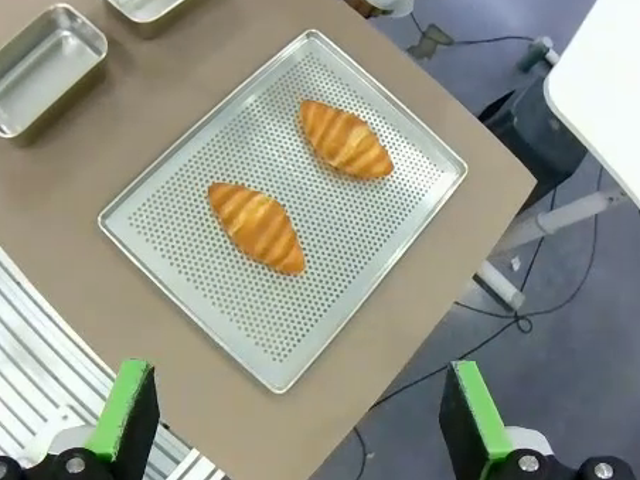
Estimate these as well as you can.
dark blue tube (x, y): Dark blue tube not visible
distance camera to the point at 319,64: 69.7 cm
the bread located at 256,228 depth (from camera): 58.4 cm
pixel of the tray: 414,179
